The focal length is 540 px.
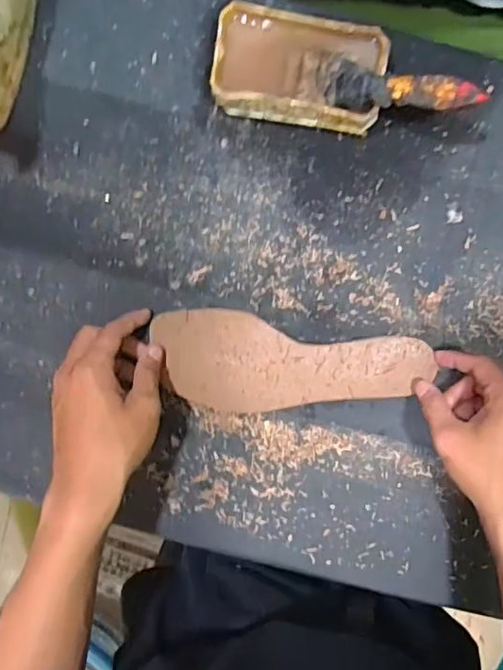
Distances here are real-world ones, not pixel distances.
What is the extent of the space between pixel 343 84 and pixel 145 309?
233 millimetres

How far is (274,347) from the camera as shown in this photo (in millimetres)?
461

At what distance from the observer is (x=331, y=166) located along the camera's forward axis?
1.544 ft

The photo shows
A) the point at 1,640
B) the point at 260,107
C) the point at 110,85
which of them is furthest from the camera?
the point at 110,85

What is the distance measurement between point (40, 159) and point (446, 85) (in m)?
0.349

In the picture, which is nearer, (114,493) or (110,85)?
(114,493)

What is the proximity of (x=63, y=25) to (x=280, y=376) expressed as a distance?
32.5 cm

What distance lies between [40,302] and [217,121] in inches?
8.47

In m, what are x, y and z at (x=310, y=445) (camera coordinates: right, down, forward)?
(0.055, 0.101, 0.481)

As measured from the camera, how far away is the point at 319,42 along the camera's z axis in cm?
42.9

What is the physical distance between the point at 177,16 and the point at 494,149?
273 mm

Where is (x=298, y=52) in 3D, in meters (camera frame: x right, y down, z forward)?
(0.038, -0.212, 0.437)

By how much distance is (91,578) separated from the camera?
1.215 ft

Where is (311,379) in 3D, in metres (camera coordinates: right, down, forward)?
(0.053, 0.039, 0.460)

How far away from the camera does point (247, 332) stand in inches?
18.26

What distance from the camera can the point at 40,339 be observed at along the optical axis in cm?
50.4

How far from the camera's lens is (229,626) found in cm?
42.5

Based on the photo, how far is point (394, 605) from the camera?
494mm

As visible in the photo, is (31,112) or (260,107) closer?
(260,107)

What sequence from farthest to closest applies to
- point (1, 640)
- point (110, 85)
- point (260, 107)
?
point (110, 85) > point (260, 107) > point (1, 640)

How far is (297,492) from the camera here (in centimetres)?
47.9

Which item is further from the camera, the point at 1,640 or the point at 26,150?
the point at 26,150

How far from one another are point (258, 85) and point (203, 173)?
0.090 m
